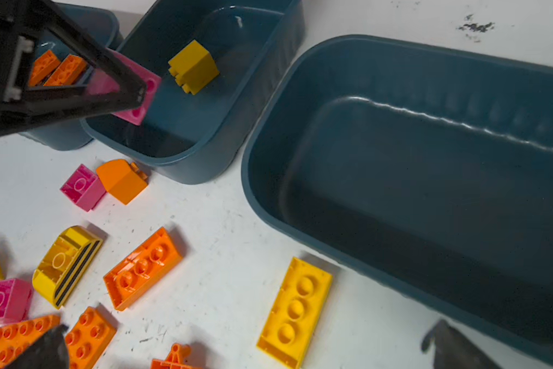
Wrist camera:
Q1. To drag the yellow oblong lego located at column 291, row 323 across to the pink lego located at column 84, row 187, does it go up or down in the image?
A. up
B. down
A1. A.

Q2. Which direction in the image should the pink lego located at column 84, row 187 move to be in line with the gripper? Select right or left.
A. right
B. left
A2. A.

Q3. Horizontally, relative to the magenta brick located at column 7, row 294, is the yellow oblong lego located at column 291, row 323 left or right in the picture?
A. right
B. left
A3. A.

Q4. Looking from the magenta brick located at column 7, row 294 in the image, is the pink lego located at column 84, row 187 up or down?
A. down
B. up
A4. B.

